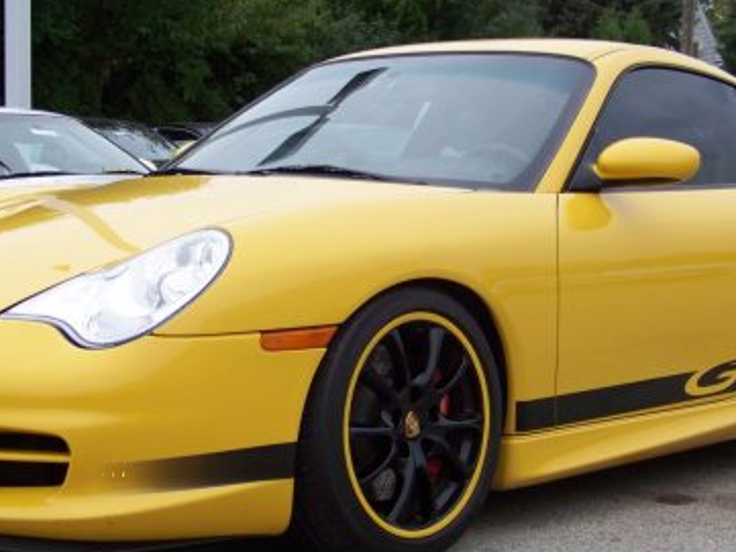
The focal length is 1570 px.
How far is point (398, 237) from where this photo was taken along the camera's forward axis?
388 centimetres

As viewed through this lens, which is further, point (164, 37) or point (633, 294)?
point (164, 37)

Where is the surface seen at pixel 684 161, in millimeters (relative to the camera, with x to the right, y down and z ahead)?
(875, -316, 4347)

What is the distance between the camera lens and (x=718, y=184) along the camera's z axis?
5.02m

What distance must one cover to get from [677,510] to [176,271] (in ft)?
5.91

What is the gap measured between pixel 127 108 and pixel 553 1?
112 ft

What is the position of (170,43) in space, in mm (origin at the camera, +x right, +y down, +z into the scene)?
(-3235, -3802, 25536)

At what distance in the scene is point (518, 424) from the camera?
4154 mm

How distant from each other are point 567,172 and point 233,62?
24746 millimetres

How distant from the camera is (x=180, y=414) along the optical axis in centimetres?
347

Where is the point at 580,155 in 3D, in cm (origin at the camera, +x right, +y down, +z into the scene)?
(61, -34, 449)

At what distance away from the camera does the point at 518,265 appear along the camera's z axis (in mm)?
4119

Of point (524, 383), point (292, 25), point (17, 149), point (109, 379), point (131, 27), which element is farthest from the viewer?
point (292, 25)

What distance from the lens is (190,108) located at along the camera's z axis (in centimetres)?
2743

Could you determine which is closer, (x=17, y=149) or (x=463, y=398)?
(x=463, y=398)

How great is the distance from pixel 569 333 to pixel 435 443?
572 mm

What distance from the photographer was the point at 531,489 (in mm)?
4824

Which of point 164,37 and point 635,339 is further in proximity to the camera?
point 164,37

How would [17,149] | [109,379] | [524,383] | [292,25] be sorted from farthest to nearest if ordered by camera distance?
[292,25] → [17,149] → [524,383] → [109,379]

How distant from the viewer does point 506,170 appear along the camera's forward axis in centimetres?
441

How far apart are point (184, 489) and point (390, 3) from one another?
34322 millimetres

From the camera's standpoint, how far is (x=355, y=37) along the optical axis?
34.4m

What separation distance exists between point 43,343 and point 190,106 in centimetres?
2422
